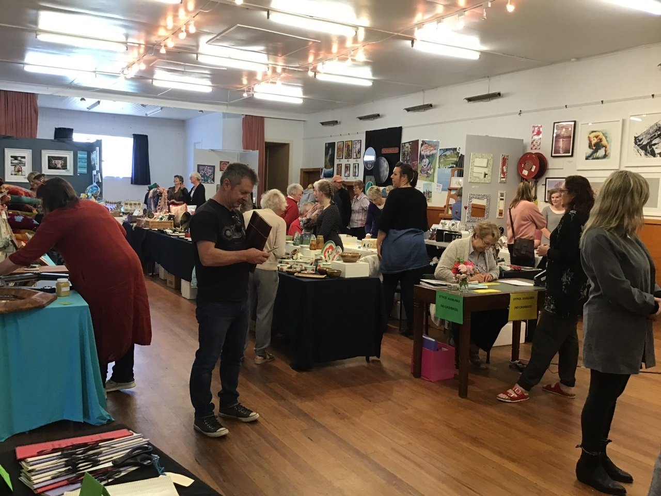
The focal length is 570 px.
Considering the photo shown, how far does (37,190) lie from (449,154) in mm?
7867

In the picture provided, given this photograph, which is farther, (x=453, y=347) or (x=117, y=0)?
(x=117, y=0)

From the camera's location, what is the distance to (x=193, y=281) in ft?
22.9

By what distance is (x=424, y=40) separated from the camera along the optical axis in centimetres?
700

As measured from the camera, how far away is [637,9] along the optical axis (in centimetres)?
574

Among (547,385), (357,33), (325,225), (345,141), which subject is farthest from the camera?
(345,141)

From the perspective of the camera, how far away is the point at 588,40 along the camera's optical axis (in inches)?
273

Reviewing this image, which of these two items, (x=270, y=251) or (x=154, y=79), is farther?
(x=154, y=79)

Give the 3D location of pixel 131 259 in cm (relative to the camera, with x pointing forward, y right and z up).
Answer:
(353, -123, -7)

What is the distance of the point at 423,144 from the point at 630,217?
8109 mm

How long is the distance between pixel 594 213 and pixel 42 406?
10.0 ft

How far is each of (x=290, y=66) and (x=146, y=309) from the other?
6278 millimetres

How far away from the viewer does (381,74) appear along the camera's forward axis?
927cm

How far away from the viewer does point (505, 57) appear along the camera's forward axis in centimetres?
792

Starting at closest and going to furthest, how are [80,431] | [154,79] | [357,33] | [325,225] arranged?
[80,431] → [325,225] → [357,33] → [154,79]

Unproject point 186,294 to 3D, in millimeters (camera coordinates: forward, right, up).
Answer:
(7258, -1829, -594)

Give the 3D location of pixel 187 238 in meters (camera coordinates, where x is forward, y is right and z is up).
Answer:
(7.34, -1.84, 0.12)

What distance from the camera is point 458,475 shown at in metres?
2.93

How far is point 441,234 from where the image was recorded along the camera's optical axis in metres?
7.39

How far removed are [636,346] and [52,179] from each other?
127 inches

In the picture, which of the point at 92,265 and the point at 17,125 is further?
the point at 17,125

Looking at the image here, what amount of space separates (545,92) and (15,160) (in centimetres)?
901

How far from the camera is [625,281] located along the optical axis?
260cm
